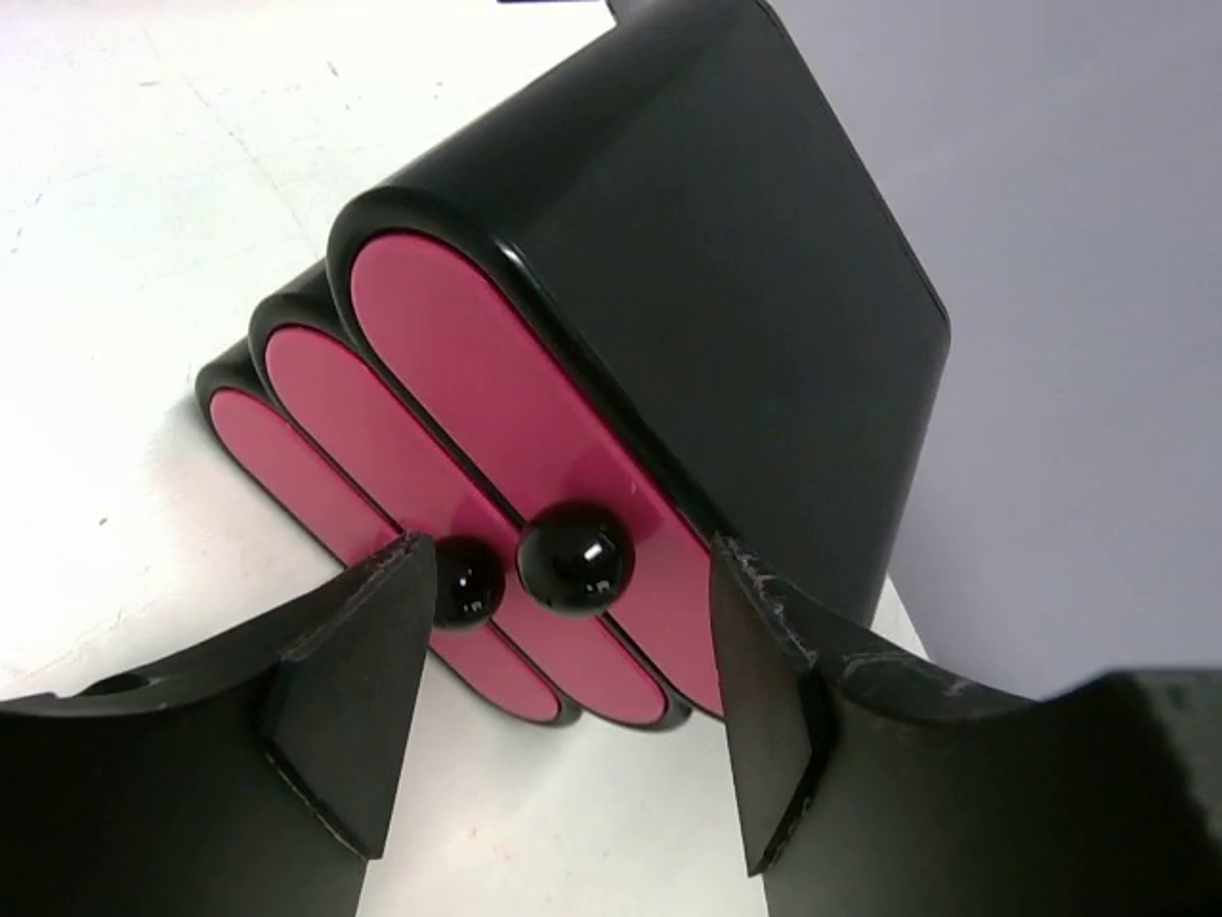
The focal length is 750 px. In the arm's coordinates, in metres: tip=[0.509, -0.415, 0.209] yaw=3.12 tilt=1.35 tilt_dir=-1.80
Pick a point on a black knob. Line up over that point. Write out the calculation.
Black knob: pixel (575, 553)
Going straight down, the gripper lands at: (252, 647)
Gap right in the image ≈ 0.023 m
Gap up in the image ≈ 0.008 m
Image right, in the arm's axes = (cos(yaw), sin(yaw)) = (cos(3.12), sin(3.12)) = (-1.000, 0.022)
Image up, in the arm's axes = (-sin(yaw), cos(yaw)) = (-0.022, -1.000)
Move = gap right × image right + gap up × image up = 0.023 × (-1.000, 0.022) + 0.008 × (-0.022, -1.000) = (-0.023, -0.007) m
Target = tip + move = (0.509, -0.415) + (-0.023, -0.007) = (0.486, -0.422) m
Length of the move = √((-0.023)² + (-0.007)²) = 0.024 m
Lined up before the move (within 0.02 m)? 0.024 ≥ 0.02, so no
